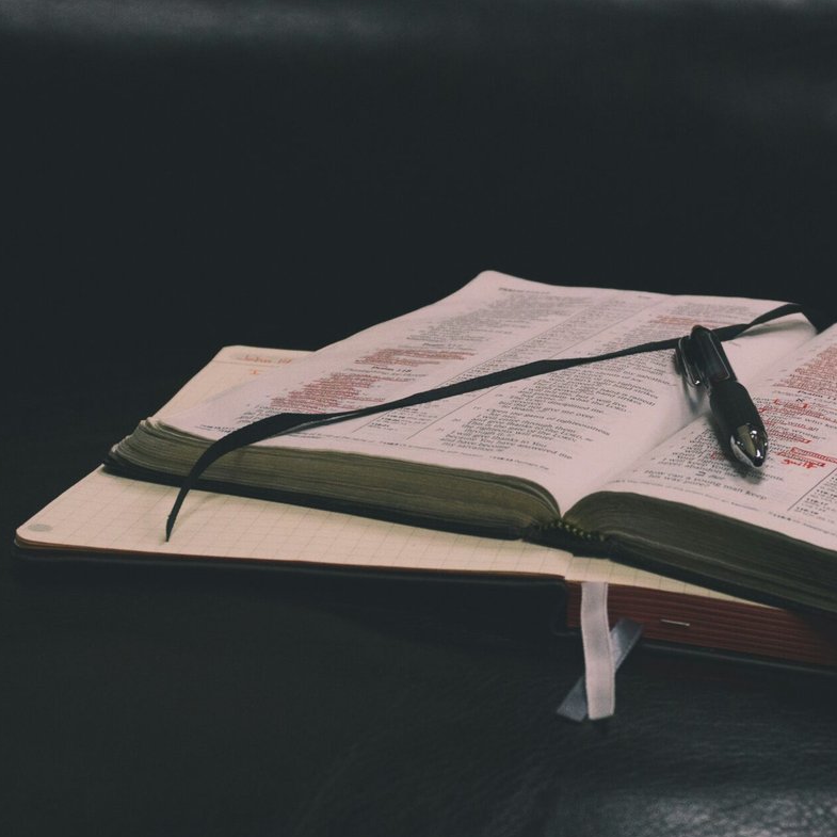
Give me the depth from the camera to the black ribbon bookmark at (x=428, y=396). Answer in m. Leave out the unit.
0.498
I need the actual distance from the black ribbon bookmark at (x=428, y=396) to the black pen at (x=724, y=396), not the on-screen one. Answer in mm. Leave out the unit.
84
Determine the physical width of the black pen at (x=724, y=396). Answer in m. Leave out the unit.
0.010
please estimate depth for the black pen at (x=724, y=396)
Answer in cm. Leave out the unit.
46.8
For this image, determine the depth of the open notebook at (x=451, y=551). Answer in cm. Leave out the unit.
45.4
